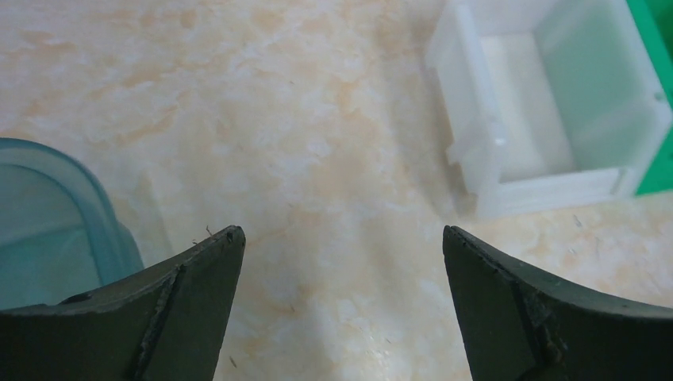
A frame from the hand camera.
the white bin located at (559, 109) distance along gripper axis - 0.164 meters
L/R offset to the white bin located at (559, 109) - right: 0.190 meters
